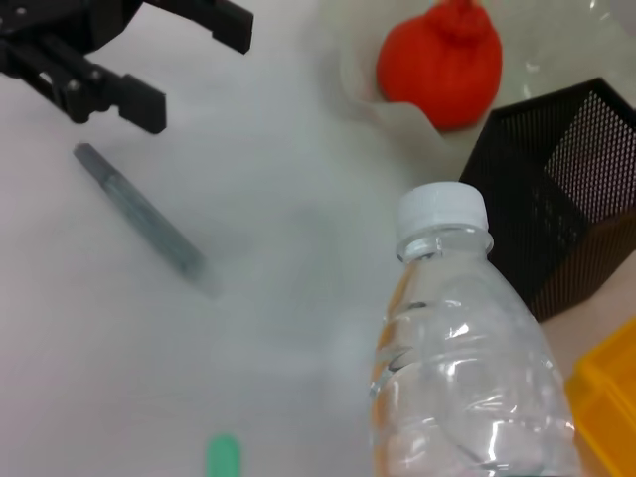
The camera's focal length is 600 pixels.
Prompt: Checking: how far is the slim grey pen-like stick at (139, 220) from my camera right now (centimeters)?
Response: 35.5

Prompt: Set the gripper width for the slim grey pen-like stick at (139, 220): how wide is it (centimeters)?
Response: 1.5

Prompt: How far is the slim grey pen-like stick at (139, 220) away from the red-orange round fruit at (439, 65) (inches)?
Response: 8.5

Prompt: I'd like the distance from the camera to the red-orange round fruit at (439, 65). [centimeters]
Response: 39.8

